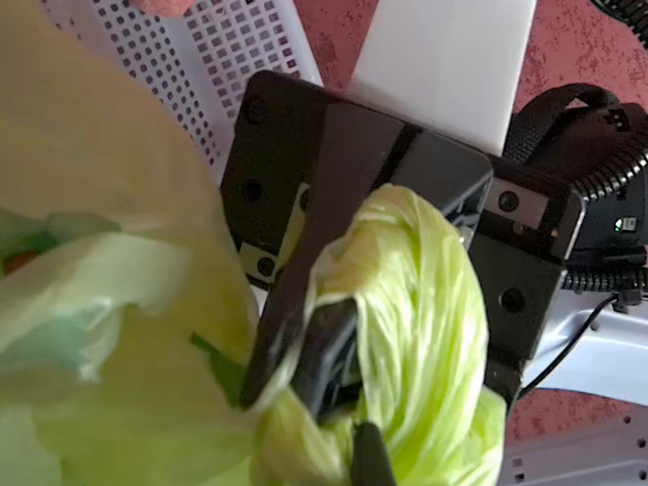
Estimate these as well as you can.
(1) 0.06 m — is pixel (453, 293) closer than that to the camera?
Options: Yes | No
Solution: No
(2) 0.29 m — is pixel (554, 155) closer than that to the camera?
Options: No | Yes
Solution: Yes
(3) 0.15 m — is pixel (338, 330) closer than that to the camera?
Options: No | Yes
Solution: Yes
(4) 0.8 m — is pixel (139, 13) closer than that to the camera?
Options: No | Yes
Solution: Yes
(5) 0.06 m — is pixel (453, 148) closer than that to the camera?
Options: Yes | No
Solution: No
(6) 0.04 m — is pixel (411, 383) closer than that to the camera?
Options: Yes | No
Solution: No
